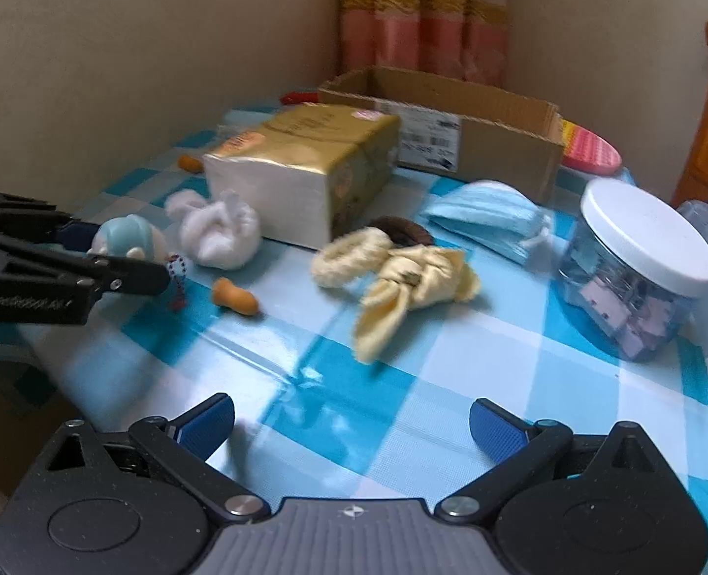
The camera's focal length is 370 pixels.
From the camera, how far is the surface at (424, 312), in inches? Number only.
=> 8
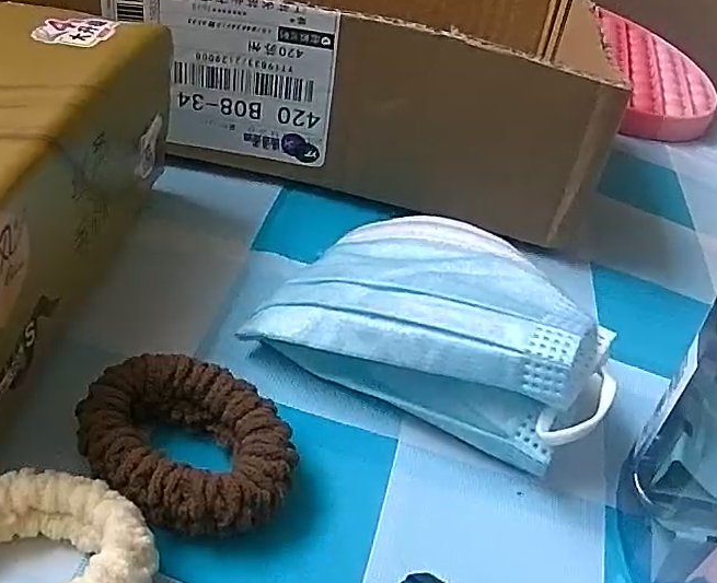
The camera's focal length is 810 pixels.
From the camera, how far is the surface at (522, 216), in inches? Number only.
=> 11
